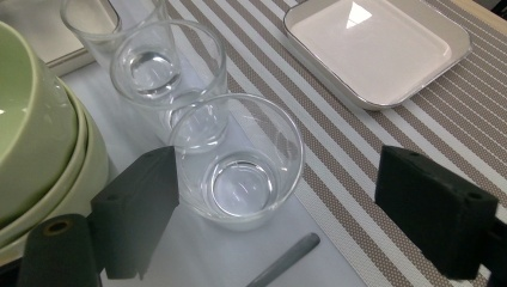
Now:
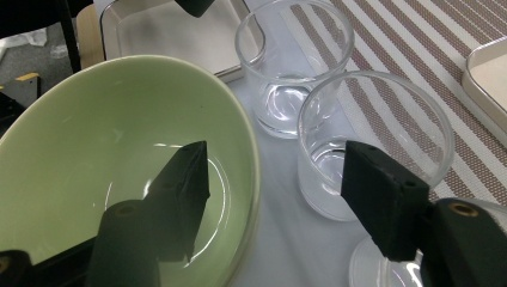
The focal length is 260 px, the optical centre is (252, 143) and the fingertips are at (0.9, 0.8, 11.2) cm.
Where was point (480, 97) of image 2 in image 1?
[301, 49]
